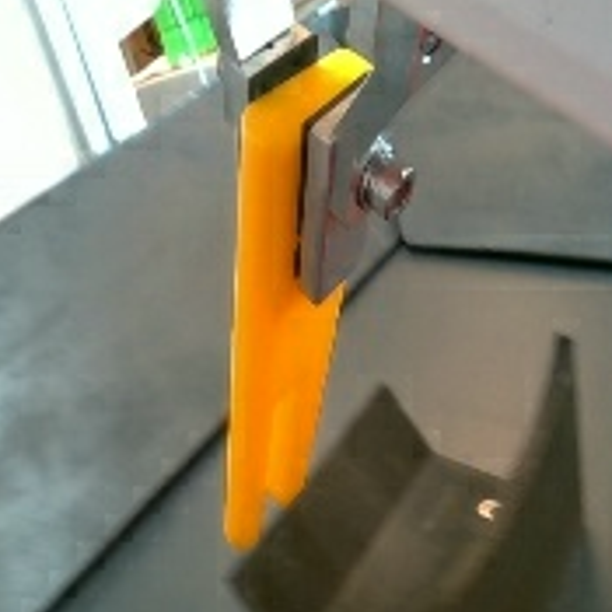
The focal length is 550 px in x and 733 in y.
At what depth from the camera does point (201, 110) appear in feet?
1.63

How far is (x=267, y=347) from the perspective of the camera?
6.43 inches

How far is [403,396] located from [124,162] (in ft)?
0.88

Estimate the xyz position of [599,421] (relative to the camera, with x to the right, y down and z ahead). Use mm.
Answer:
(151, 45, 291)

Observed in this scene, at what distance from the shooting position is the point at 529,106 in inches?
17.37

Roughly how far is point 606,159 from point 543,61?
369 millimetres

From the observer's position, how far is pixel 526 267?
41.7cm

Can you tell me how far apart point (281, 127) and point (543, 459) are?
0.482ft

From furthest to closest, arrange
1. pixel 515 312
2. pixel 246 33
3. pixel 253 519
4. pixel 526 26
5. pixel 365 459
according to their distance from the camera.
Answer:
pixel 515 312 → pixel 365 459 → pixel 253 519 → pixel 246 33 → pixel 526 26

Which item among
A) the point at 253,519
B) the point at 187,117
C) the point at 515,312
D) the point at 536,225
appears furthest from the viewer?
the point at 187,117

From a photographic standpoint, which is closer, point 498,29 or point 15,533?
point 498,29

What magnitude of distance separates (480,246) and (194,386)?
0.778 feet

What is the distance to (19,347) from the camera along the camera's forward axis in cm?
35.9

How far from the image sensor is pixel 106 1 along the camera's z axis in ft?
1.67

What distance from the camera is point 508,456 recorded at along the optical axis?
0.29 meters

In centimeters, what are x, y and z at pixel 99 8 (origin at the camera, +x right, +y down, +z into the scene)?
(-19.1, -20.6, 50.3)

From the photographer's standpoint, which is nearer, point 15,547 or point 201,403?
point 15,547

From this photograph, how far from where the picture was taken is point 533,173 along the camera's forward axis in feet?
1.40

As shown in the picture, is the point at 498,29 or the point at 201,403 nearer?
the point at 498,29

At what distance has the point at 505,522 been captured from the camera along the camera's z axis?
19.2cm

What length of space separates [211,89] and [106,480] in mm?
294

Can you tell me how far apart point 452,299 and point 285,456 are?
245 mm

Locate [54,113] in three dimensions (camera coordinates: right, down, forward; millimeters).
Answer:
(-237, -136, 504)
